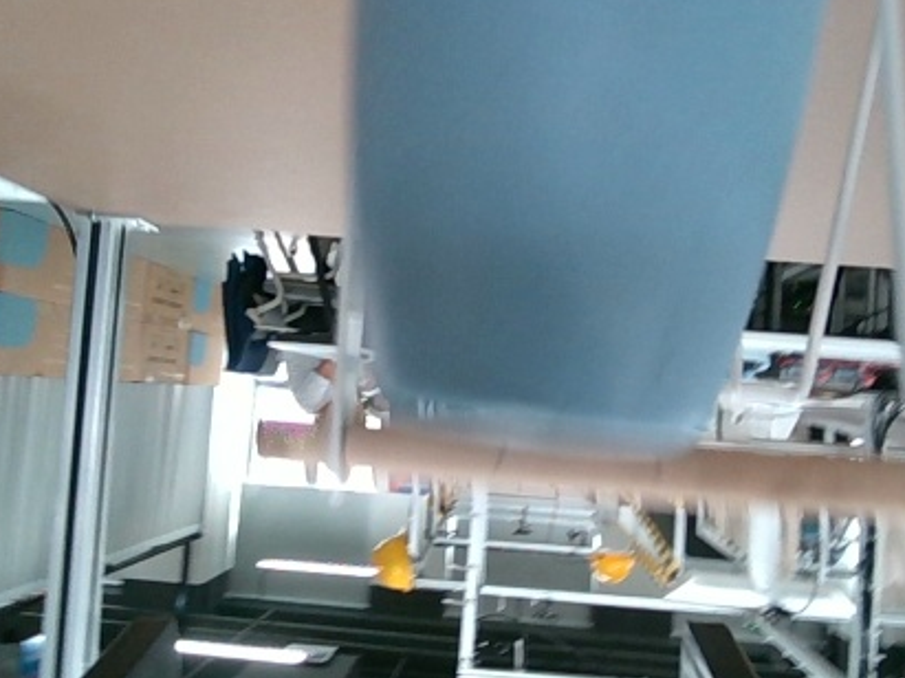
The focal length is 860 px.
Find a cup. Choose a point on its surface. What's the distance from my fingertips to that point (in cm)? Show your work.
Where the fingertips would meet: at (431, 673), depth ≈ 16.4 cm
Cup: at (586, 119), depth ≈ 17.8 cm
Forward = object depth − fingertip depth = 17.8 − 16.4 = 1.4 cm
Right of the fingertips ≈ 3.2 cm
Down from the fingertips ≈ -11.0 cm
Distance = √(forward² + right² + down²) = √(1.4² + 3.2² + (-11.0)²) = 11.5 cm
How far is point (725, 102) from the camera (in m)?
0.185
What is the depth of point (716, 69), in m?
0.185
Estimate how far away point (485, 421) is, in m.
0.176
